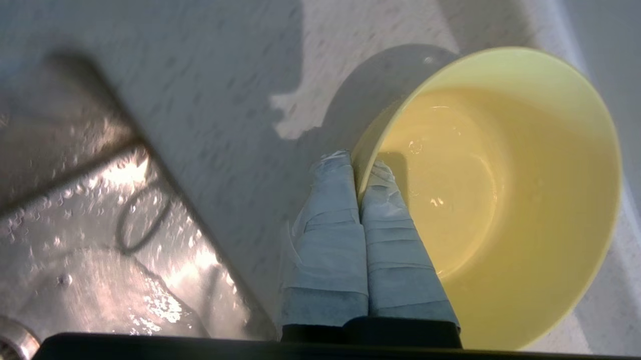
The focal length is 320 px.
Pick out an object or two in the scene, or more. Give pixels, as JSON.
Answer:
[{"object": "pale yellow bowl", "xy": [501, 190]}]

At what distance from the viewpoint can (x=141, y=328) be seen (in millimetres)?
329
